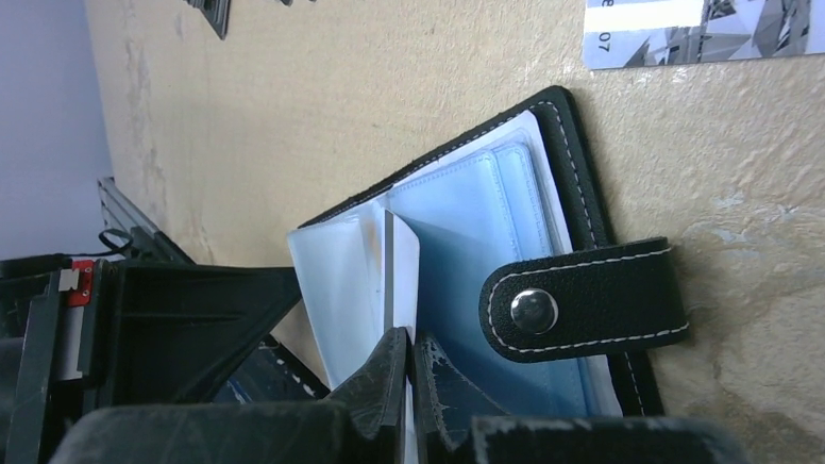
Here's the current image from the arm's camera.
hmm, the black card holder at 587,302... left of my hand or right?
Right.
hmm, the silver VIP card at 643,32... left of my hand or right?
Right.
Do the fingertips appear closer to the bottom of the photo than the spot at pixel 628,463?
No.
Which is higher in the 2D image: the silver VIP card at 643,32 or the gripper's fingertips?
The silver VIP card at 643,32.
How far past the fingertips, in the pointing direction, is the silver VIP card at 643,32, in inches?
0.8 inches.
